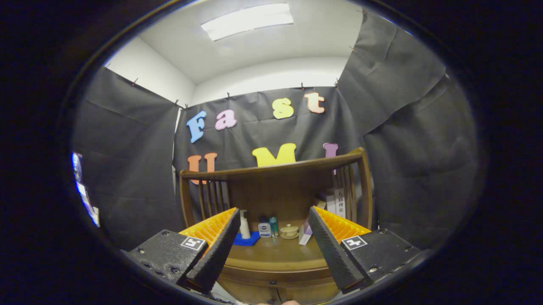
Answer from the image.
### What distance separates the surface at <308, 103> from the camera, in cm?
111.2

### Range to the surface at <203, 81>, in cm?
208.3

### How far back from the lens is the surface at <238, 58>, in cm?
170.8

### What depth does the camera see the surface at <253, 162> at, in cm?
100.8

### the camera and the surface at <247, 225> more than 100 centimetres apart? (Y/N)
N

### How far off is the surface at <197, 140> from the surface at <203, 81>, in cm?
198.8

